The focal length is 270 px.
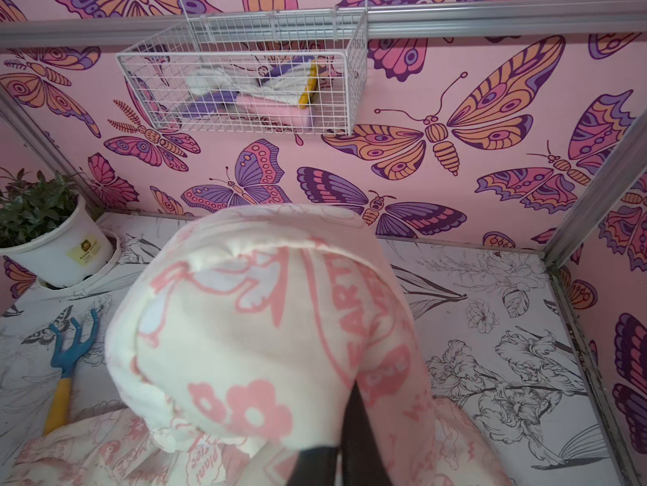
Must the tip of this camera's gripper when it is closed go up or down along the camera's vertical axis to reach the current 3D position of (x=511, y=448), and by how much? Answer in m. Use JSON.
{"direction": "down", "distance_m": 0.221}

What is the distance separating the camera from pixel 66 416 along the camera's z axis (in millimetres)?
467

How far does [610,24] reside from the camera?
30.9 centimetres

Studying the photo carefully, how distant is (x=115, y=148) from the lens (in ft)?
2.20

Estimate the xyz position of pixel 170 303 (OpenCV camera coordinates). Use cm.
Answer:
(-4.5, 1.6, 8.3)

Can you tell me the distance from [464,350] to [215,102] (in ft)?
1.74

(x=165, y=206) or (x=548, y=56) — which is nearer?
(x=548, y=56)

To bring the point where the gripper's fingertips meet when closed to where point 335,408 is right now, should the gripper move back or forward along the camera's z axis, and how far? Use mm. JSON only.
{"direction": "back", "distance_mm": 23}

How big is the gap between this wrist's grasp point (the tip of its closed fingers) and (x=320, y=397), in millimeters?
27

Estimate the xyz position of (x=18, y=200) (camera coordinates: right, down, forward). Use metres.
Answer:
(-0.541, -0.070, 0.512)

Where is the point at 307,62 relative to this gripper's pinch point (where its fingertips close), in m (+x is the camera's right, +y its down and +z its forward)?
(-0.024, -0.254, 0.236)

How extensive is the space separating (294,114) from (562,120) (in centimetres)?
43.0

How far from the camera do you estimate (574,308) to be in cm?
53.0

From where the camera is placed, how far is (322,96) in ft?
1.15

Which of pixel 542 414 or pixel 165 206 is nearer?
pixel 542 414

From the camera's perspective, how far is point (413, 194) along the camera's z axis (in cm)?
57.3

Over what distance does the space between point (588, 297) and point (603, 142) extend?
265 millimetres

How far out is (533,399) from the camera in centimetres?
40.7

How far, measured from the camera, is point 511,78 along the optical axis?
39.2 cm

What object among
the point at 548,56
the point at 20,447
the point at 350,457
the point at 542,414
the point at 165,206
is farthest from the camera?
the point at 165,206

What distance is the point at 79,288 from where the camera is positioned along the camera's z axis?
0.63 metres

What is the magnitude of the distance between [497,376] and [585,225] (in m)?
0.33

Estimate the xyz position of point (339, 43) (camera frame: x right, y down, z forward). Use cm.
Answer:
(2.5, -27.1, 39.2)

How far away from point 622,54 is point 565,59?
0.216ft

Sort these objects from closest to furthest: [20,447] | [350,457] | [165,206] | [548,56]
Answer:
[350,457] → [548,56] → [20,447] → [165,206]

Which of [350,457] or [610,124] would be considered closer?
[350,457]

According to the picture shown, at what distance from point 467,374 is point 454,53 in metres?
0.47
